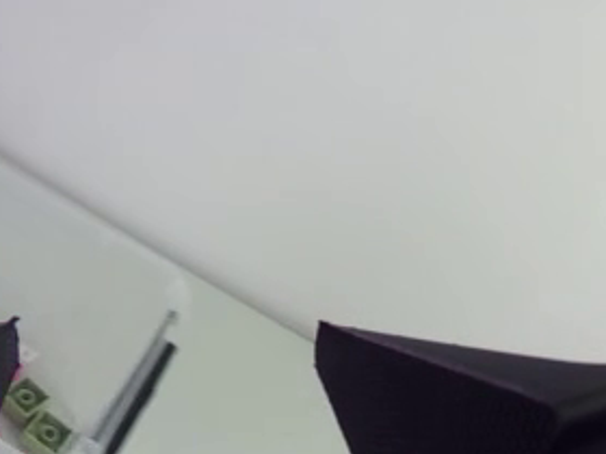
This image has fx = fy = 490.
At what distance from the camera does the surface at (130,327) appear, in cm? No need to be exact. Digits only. 33
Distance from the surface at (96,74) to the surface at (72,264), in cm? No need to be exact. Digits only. 34
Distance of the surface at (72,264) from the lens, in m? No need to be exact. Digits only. 0.33
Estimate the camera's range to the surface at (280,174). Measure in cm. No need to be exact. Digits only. 59
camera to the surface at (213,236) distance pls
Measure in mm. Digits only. 634
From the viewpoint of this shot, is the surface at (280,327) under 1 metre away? yes
